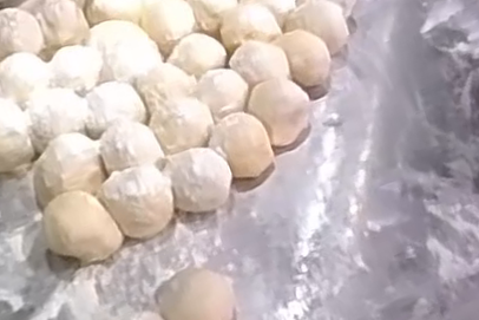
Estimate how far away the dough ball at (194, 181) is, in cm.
62.5
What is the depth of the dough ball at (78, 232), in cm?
59.2
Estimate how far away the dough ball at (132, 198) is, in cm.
61.1
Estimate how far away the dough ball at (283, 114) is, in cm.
68.3
